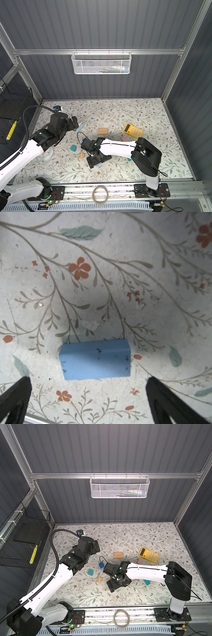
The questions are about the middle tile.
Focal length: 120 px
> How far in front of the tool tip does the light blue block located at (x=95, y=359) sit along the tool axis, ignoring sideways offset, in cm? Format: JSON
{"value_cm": 1.2}
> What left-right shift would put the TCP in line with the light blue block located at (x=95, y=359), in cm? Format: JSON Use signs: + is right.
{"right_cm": 0.6}
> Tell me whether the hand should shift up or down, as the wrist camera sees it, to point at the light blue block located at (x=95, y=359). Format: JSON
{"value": "up"}
